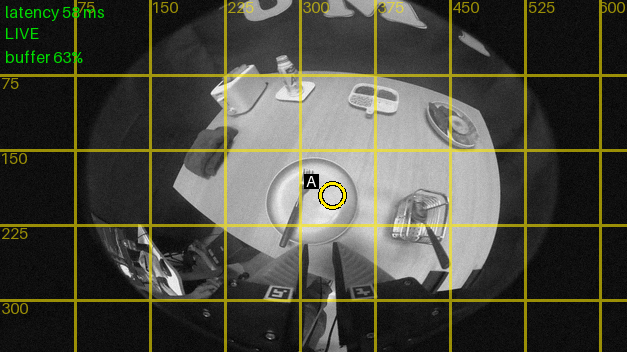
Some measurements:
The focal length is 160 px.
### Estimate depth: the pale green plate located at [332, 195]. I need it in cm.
35.3

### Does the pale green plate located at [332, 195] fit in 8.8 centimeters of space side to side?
no

